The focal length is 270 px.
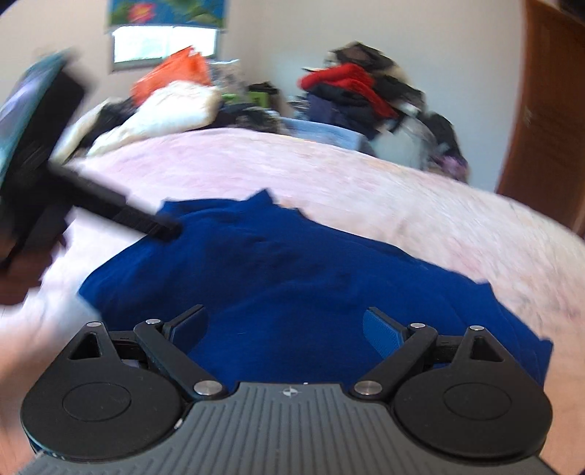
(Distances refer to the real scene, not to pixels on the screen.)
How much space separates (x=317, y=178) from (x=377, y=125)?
4.803ft

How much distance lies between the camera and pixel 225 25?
2015mm

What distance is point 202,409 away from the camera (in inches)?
1.86

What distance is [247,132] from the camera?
0.74 m

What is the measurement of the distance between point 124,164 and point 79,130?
0.53m

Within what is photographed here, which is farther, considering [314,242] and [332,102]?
[332,102]

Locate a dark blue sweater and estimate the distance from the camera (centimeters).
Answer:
[293, 270], 24.7 centimeters

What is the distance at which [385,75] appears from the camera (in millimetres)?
1595

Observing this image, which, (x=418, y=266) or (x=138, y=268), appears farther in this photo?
(x=418, y=266)

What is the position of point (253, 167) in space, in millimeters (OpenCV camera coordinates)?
(-71, -150, 515)

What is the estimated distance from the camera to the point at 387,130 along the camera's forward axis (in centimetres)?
166.9

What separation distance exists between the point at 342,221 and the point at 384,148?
1553 mm

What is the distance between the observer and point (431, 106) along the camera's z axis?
180.0 centimetres

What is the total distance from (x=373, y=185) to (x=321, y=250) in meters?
0.28

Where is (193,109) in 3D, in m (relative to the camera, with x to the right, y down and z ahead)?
(-0.299, -0.419, 0.735)

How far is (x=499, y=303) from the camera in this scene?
230mm

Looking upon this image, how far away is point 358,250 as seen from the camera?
0.29 metres
